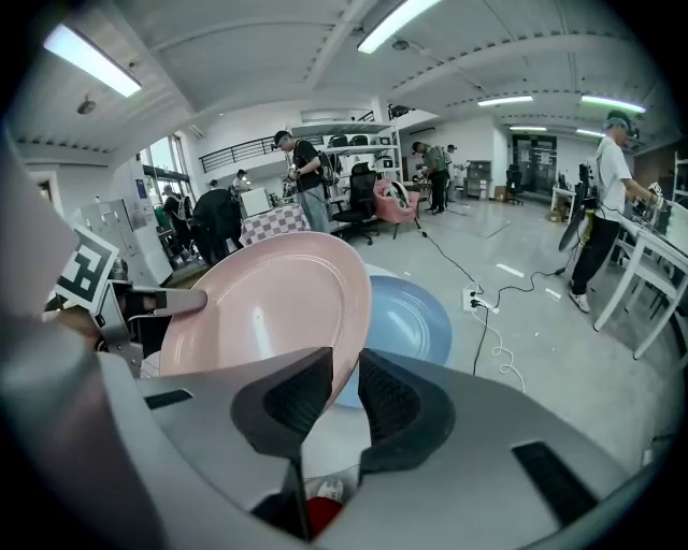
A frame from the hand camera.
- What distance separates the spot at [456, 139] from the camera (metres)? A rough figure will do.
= 3.56
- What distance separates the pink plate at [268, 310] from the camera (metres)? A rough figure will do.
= 0.15
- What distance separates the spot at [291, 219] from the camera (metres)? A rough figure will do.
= 1.57
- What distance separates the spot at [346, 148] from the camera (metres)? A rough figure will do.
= 2.13
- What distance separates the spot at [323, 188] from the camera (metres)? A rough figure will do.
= 1.69
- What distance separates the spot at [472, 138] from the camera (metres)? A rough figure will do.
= 3.20
